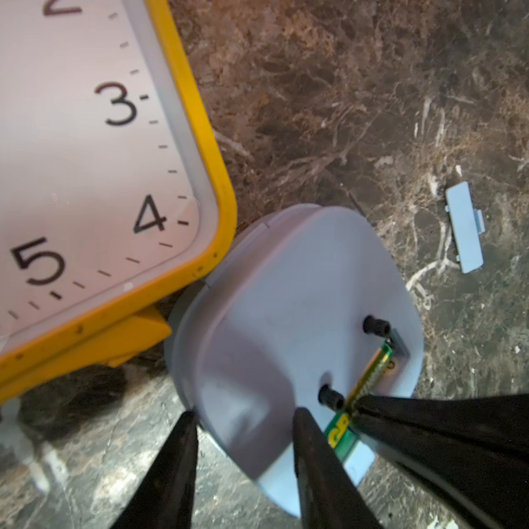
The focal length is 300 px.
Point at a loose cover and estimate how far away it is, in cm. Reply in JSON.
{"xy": [463, 232], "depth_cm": 20.1}
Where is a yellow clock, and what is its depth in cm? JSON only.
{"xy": [10, 160], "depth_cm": 7.1}
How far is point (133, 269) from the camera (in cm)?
8.3
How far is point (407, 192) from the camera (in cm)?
18.0
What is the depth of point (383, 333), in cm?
10.7
